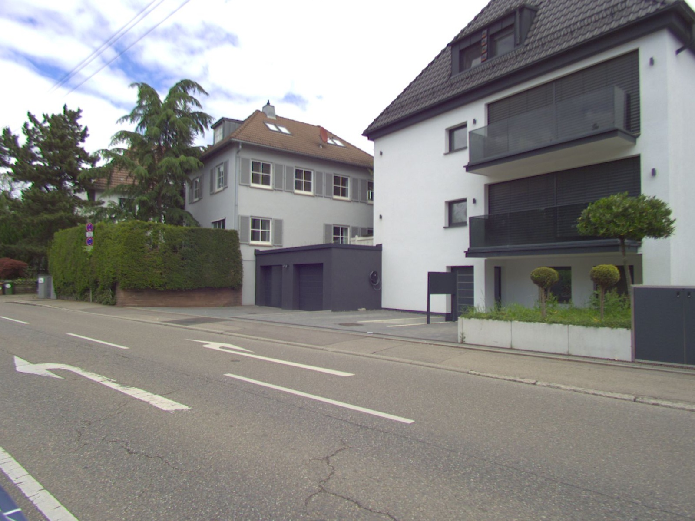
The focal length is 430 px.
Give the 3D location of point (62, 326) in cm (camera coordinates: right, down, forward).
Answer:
(-752, 170, 1098)

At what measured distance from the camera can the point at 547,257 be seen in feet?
46.0

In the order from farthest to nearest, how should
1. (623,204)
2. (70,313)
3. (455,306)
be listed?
(70,313) > (455,306) > (623,204)

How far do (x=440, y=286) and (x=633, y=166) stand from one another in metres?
5.71

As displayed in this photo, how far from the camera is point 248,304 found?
2188cm

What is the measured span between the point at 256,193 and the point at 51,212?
17.8 meters

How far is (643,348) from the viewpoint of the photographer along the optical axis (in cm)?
744

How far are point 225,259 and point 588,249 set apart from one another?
49.8 ft

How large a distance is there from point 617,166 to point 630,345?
605 cm

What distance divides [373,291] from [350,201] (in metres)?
9.50

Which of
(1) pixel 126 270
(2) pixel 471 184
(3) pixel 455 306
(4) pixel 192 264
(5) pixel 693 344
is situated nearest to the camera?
(5) pixel 693 344

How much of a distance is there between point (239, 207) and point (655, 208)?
1734 centimetres

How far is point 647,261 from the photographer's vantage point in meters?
12.1

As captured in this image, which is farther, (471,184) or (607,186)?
(471,184)

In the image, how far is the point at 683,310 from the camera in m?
7.13

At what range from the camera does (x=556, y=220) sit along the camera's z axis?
12.7 m

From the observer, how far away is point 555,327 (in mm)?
8241

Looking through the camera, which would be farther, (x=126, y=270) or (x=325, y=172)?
(x=325, y=172)

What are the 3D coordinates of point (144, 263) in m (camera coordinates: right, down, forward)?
(-8.73, 0.13, 18.14)

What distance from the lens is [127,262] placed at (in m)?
17.8

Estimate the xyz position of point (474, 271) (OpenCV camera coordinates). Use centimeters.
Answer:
(422, 36, 1473)

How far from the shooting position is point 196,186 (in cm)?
2698

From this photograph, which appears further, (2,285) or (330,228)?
(2,285)
